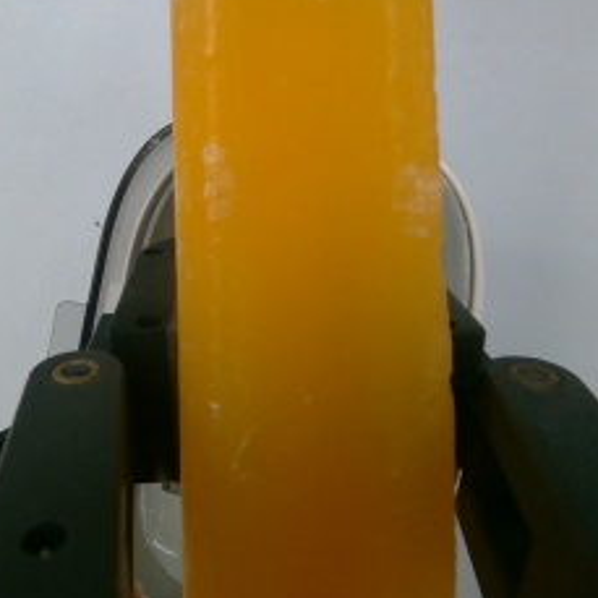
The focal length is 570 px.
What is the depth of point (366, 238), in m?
0.073
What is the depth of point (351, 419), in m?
0.072
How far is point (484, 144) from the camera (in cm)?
17.8
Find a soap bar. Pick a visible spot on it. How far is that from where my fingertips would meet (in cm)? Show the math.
Where the fingertips would meet: at (260, 276), depth ≈ 10.8 cm
Soap bar: at (314, 332), depth ≈ 7.2 cm
Ahead = object depth - fingertip depth = 7.2 - 10.8 = -3.6 cm
Right of the fingertips ≈ 0.5 cm
Down from the fingertips ≈ 0.9 cm
Straight-line distance = √(ahead² + right² + down²) = √((-3.6)² + 0.5² + 0.9²) = 3.7 cm
